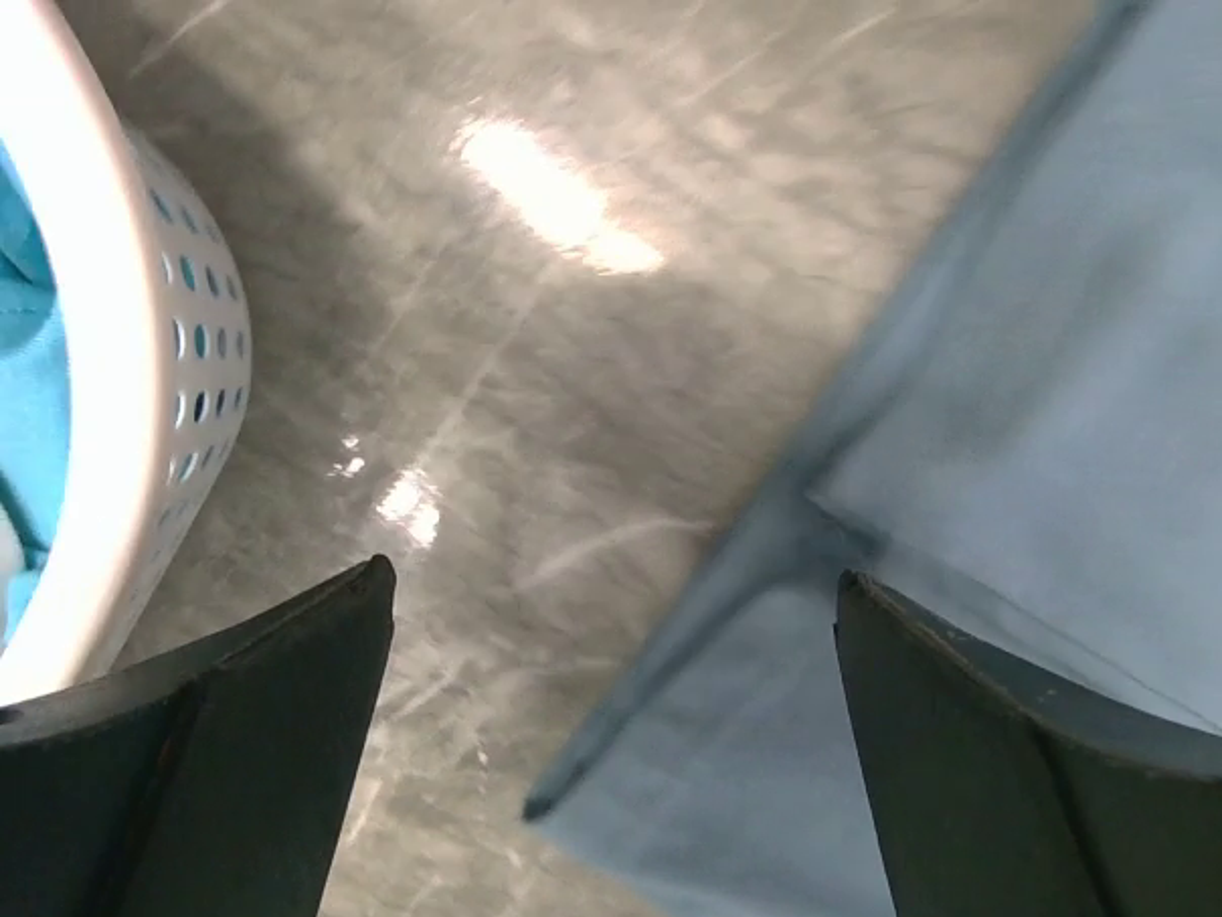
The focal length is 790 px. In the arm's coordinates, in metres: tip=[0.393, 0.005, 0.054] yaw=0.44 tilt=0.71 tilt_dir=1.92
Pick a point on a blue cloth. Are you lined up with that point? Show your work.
Blue cloth: at (33, 349)
Where the gripper would land if lowered straight down: (607, 534)
Offset right in the picture: about -0.103 m
Offset up in the picture: about 0.043 m
Picture right, in the arm's axes = (cos(yaw), sin(yaw)) = (cos(0.44), sin(0.44)) = (0.905, 0.426)
Picture up, in the arm's axes = (-sin(yaw), cos(yaw)) = (-0.426, 0.905)
Move = offset right * picture right + offset up * picture up = -0.103 * (0.905, 0.426) + 0.043 * (-0.426, 0.905) = (-0.112, -0.005) m
New position = tip + move = (0.393, 0.005) + (-0.112, -0.005) = (0.281, 0.000) m
Distance to move = sqrt((-0.112)^2 + (-0.005)^2) = 0.112 m
Lined up (within 0.02 m)? 0.112 >= 0.02, so no
